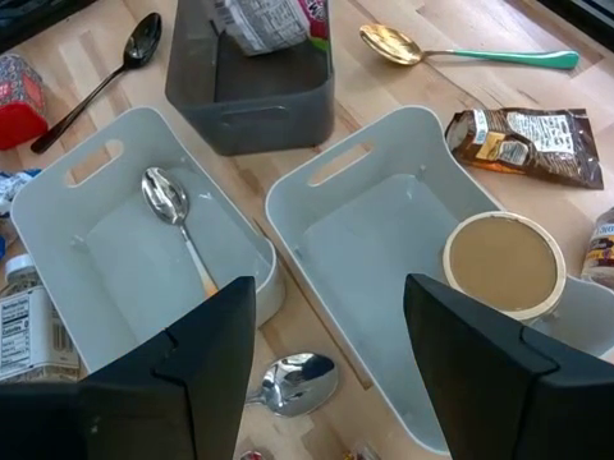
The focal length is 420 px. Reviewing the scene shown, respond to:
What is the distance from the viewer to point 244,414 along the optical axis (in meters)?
0.304

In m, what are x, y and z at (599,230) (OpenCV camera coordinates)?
(0.208, 0.000, 0.297)

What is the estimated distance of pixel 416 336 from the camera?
0.099 metres

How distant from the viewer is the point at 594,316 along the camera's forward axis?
24.5cm

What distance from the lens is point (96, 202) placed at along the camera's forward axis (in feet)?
1.215

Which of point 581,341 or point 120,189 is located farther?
point 120,189

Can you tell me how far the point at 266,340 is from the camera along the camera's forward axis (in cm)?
32.3

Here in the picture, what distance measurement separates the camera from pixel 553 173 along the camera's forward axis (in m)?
0.336

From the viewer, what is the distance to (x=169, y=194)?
36.6 cm

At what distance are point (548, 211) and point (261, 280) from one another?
0.778ft

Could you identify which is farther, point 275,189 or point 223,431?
point 275,189

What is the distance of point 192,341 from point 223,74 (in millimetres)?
423

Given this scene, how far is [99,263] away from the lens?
1.211 feet

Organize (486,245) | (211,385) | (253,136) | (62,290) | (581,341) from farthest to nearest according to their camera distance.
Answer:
(253,136) → (62,290) → (581,341) → (486,245) → (211,385)

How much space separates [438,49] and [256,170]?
0.720ft

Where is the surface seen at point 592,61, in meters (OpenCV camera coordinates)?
(0.263, -0.155, 0.382)

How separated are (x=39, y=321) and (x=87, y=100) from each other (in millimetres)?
261
